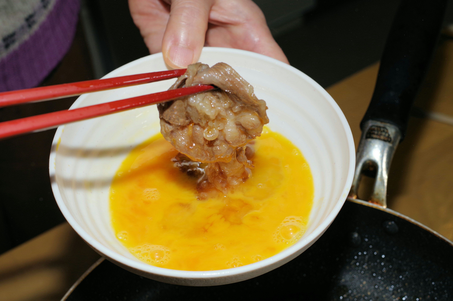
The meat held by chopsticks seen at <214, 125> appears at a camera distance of 8.2 in.
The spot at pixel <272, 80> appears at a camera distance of 9.6 in.
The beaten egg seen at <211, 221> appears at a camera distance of 8.7 in.
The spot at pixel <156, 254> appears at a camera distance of 8.1 in.
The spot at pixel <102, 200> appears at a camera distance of 9.0 in.
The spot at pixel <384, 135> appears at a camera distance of 9.5 in.
